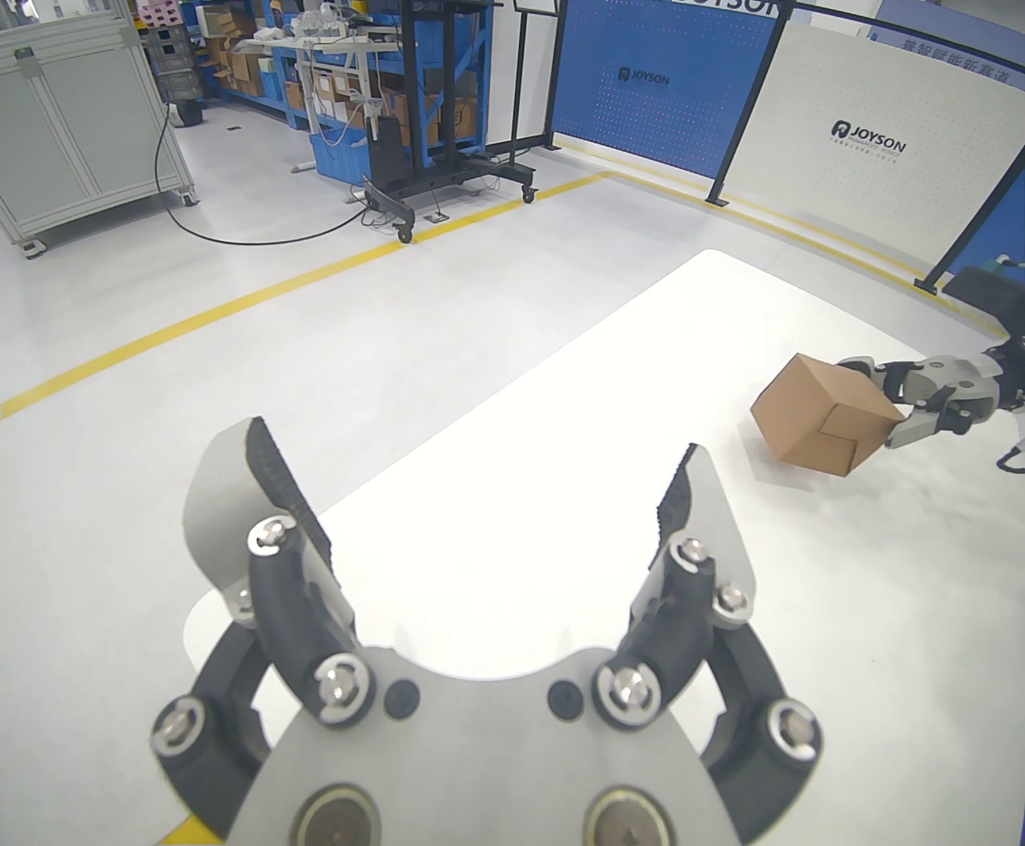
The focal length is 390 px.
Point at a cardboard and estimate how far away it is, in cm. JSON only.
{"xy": [820, 415], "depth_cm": 33.1}
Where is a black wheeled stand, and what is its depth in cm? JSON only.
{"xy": [386, 189], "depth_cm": 199.4}
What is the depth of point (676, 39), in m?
2.300
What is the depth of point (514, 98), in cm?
253.6
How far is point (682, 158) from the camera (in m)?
2.709
